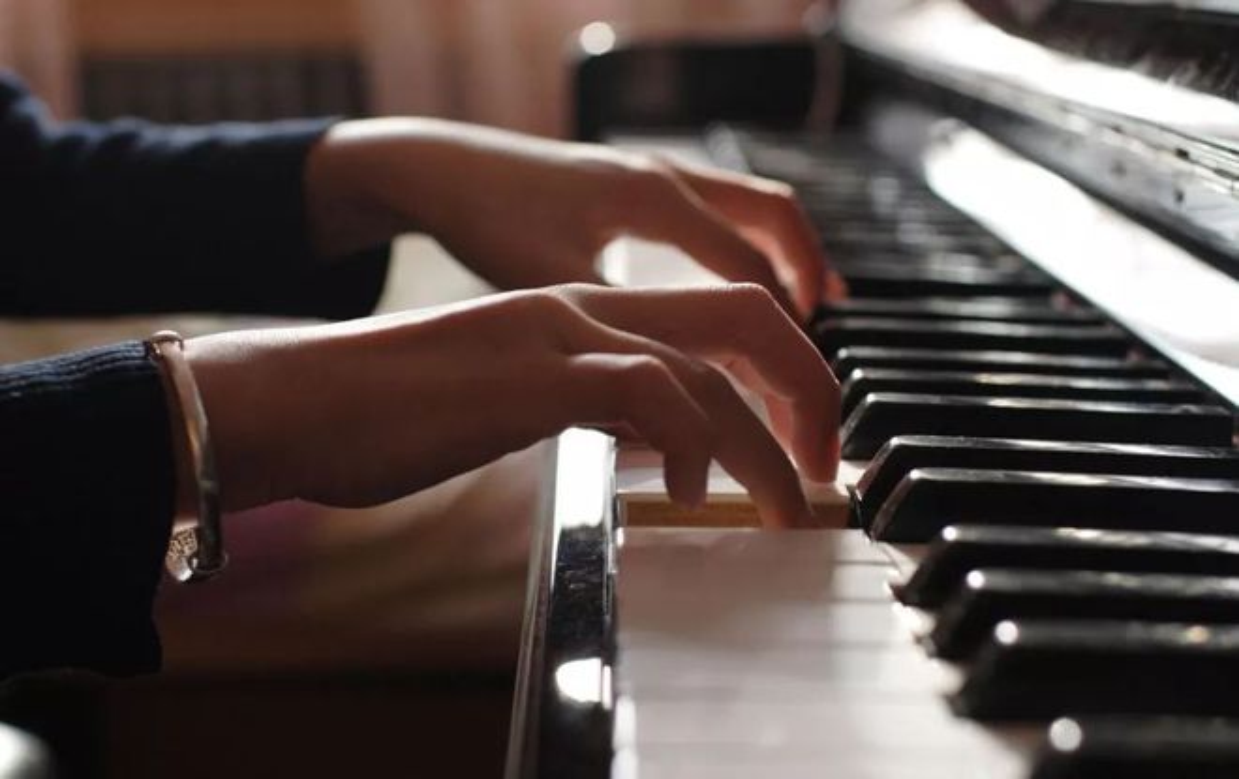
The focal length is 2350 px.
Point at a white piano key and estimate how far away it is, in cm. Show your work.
Location: (781, 672)
Edges: (620, 676), (958, 676)
Apparent size = 958 - 620 = 338 px
Actual size ≈ 5.9 cm
Depth = focal length × actual size / apparent size = 2350 × 5.9 / 338 = 41.0 cm
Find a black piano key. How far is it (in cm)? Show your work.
Location: (1029, 419)
Edges: (849, 419), (1232, 423)
Apparent size = √((1232 - 849)² + (423 - 419)²) = 383 px
Actual size ≈ 8.3 cm
Depth = focal length × actual size / apparent size = 2350 × 8.3 / 383 = 50.9 cm
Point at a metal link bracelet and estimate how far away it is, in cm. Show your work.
Location: (192, 415)
Edges: (175, 333), (205, 579)
Apparent size = √((205 - 175)² + (579 - 333)²) = 248 px
Actual size ≈ 5.0 cm
Depth = focal length × actual size / apparent size = 2350 × 5.0 / 248 = 47.4 cm
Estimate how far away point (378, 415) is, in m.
0.465
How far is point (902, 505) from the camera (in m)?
0.461
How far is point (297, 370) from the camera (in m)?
0.466
